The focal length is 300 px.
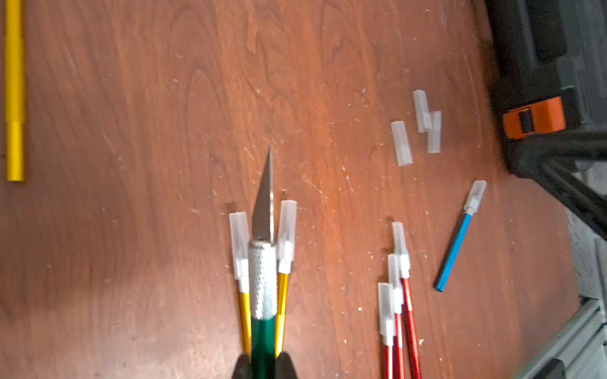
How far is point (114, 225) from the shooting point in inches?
6.10

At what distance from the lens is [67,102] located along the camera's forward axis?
0.482 ft

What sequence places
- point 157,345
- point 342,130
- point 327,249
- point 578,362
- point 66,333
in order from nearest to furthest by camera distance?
point 66,333
point 157,345
point 327,249
point 342,130
point 578,362

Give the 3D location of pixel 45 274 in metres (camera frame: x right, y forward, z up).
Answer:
(-0.130, 0.134, -0.040)

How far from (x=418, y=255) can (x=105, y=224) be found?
0.910 feet

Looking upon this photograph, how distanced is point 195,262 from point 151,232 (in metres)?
0.032

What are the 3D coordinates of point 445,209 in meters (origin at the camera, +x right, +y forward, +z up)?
(0.151, 0.349, -0.021)

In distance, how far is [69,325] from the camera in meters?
0.139

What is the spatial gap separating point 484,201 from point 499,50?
19.5cm

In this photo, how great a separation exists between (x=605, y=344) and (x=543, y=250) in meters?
0.281

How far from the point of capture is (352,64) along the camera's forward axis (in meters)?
0.281

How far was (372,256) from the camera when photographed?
10.79 inches

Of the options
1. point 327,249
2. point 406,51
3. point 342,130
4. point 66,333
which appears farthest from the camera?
point 406,51

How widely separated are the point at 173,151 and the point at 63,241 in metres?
0.074

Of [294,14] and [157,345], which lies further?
[294,14]

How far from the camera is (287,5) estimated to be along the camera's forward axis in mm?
243

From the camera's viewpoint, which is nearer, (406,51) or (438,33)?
(406,51)

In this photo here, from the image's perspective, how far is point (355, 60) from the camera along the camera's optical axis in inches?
11.18

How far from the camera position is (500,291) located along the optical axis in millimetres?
407

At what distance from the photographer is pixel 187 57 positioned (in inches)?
7.42

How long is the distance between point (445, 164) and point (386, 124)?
0.100m

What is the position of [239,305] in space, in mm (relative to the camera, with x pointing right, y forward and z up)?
(-43, 194, -72)
